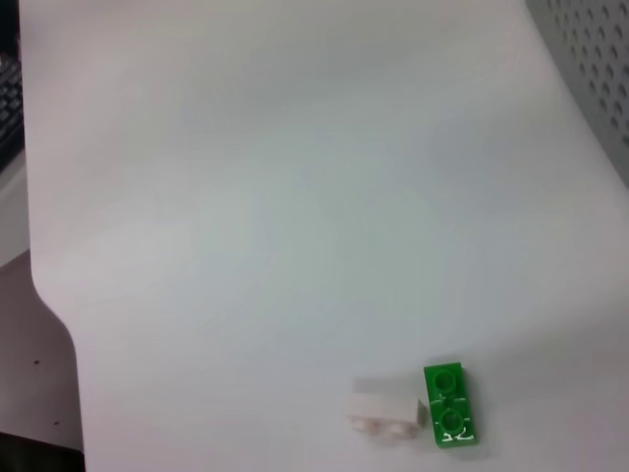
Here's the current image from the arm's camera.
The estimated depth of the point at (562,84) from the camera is 0.292 meters.
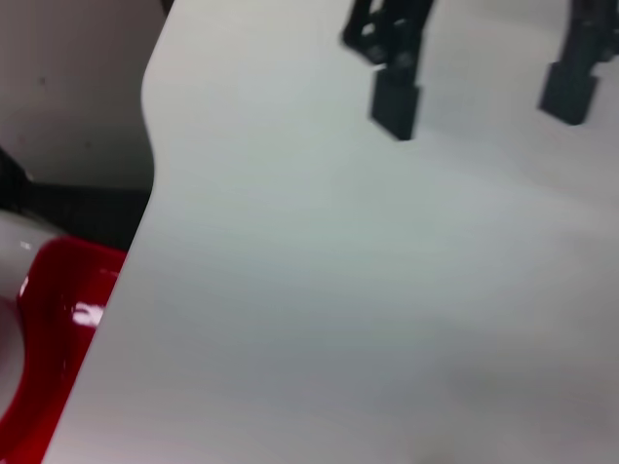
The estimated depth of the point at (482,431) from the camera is 0.228 meters.
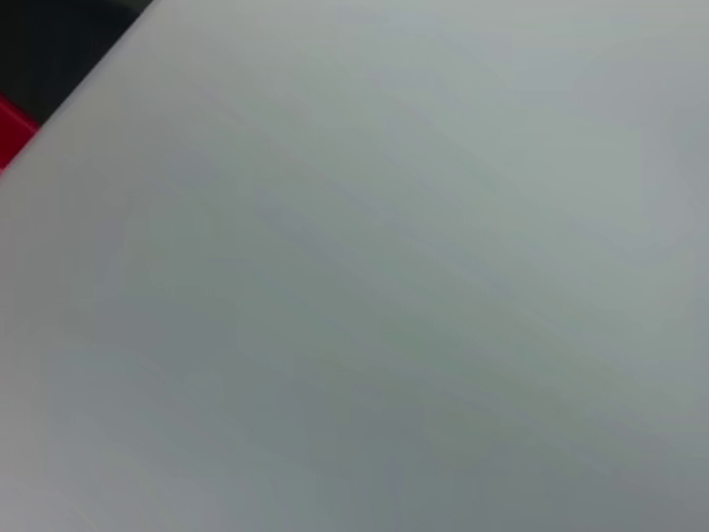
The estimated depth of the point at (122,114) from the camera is 0.199 meters.
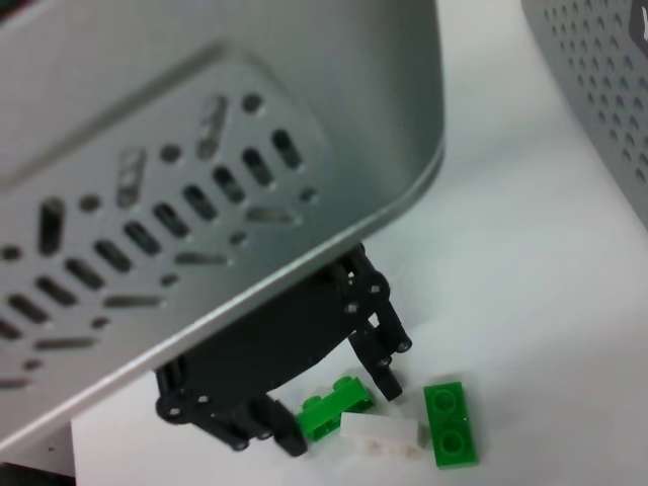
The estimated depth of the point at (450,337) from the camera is 0.262 meters.
